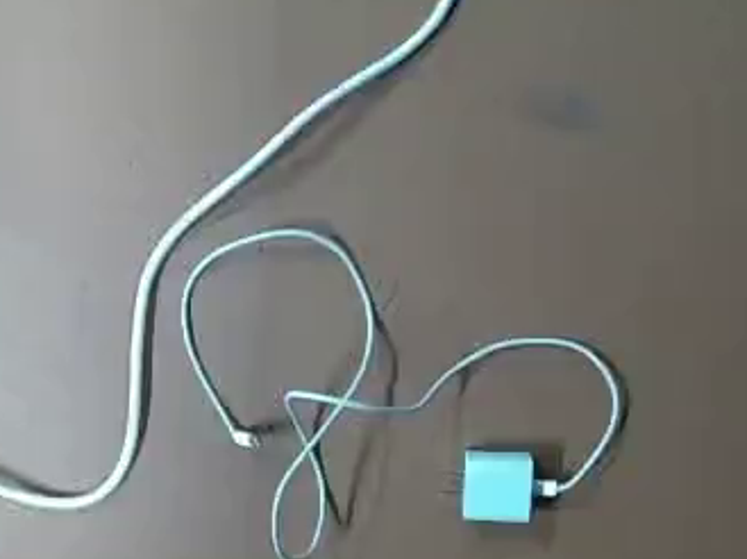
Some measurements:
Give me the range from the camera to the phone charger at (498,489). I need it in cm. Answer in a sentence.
The camera sees the phone charger at (498,489) at a depth of 55 cm.
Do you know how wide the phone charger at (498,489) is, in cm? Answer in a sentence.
The phone charger at (498,489) measures 5 cm across.
